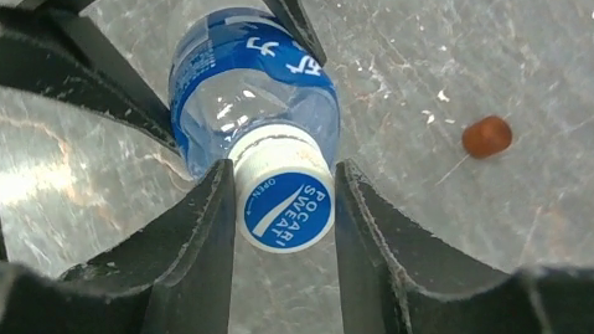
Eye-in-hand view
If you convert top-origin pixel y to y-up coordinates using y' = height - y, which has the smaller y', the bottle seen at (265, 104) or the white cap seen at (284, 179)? The white cap
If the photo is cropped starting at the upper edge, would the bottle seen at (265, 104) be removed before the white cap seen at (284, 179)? Yes
